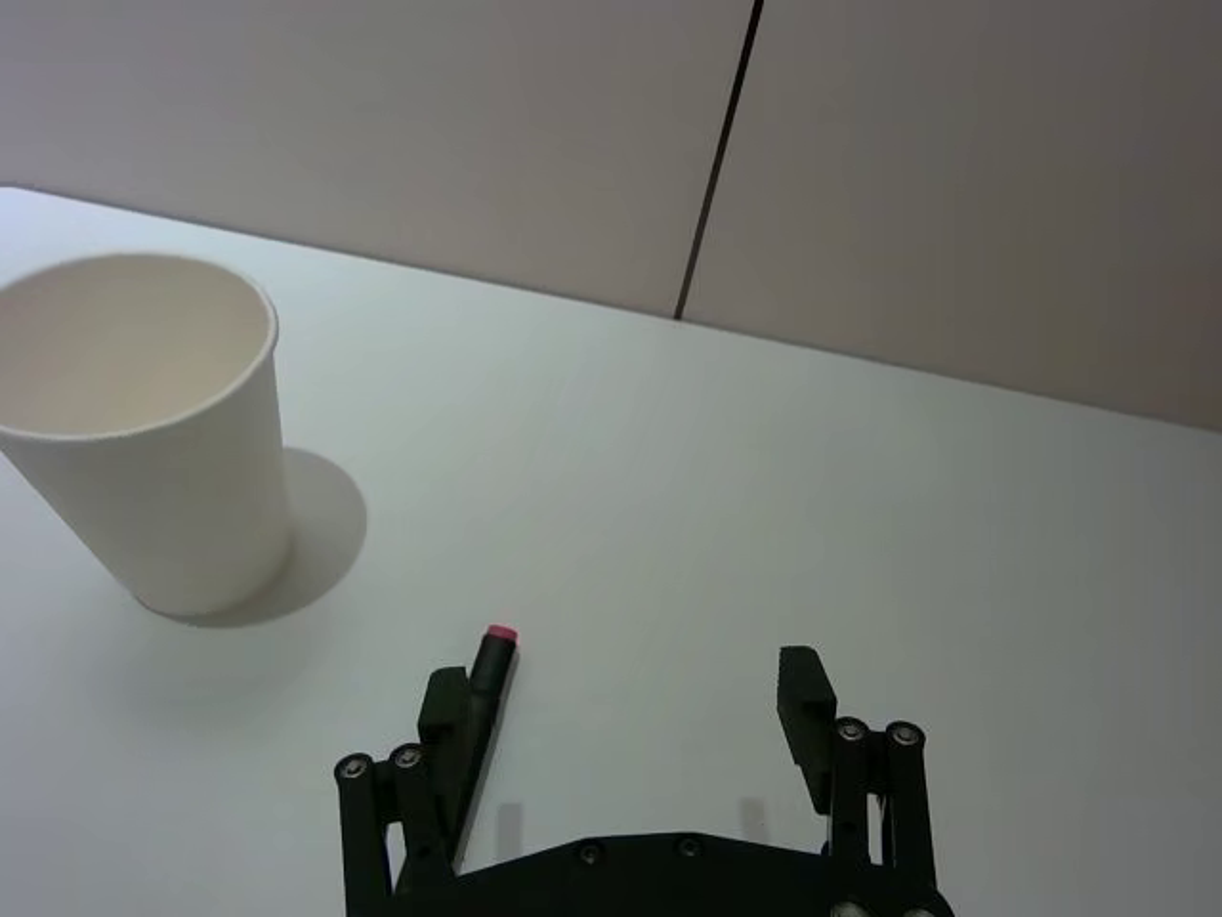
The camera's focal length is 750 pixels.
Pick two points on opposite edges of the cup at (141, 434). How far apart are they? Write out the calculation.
Real size ≈ 13.9 cm
Endpoints: (128, 254), (155, 611)
Apparent size = √((155 - 128)² + (611 - 254)²) = 358 px
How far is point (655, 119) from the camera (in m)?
0.374
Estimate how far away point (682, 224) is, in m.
0.412
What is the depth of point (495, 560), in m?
0.355
